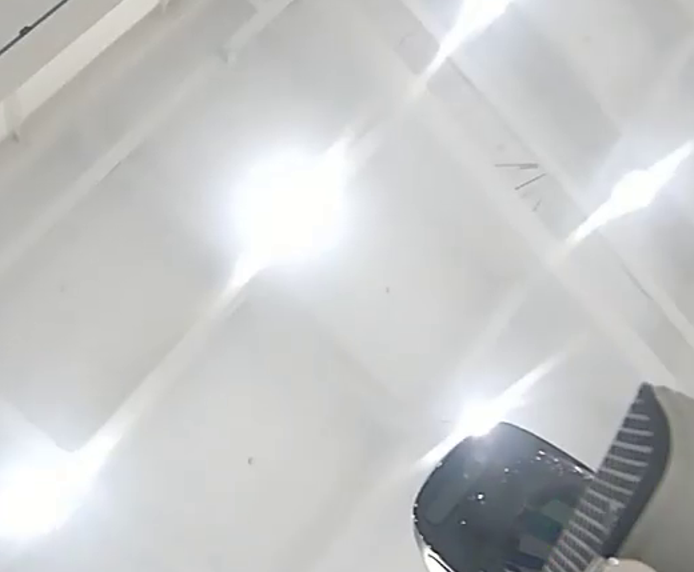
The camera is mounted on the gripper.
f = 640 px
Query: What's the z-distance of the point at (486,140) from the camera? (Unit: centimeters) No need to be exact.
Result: approx. 446 cm
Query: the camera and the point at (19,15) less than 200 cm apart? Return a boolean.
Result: false
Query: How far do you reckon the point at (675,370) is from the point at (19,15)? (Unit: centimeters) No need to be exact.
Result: approx. 453 cm
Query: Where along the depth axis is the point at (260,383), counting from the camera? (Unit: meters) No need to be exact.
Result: approx. 3.82 m
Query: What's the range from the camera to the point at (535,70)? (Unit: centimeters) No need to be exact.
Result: approx. 463 cm
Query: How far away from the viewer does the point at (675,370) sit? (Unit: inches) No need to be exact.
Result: approx. 176 in
